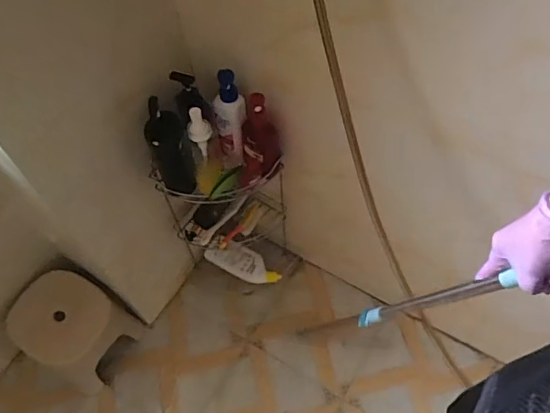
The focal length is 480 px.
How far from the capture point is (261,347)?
4.318ft

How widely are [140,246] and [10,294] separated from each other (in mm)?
335

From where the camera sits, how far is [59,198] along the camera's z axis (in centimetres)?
113.2

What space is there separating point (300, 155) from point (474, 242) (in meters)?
0.398

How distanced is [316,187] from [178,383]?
65.2 centimetres

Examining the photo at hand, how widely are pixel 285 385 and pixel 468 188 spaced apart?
2.367 ft

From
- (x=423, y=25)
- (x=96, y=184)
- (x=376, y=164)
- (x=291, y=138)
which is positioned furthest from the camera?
(x=96, y=184)

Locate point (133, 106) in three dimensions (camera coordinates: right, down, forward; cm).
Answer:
(-30.4, -21.4, 103.3)

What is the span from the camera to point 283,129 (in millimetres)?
1013

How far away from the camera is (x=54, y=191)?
111.4 cm

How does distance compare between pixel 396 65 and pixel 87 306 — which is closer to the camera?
pixel 396 65

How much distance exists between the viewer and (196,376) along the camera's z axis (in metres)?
1.302

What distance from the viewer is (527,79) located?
638mm

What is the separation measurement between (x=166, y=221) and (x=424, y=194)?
698mm

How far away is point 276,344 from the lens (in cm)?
132.0

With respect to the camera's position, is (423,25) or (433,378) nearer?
(423,25)

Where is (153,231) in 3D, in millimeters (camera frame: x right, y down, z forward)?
(-326, 69, 1298)

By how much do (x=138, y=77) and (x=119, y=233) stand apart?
44.6 centimetres

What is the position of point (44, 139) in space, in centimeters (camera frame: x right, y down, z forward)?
(-49.4, -14.4, 103.3)

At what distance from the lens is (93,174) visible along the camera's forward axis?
3.712 feet

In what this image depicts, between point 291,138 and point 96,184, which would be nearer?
point 291,138

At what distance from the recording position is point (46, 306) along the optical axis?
1.190 metres

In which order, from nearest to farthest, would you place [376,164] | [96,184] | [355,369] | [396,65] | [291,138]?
1. [396,65]
2. [376,164]
3. [291,138]
4. [96,184]
5. [355,369]
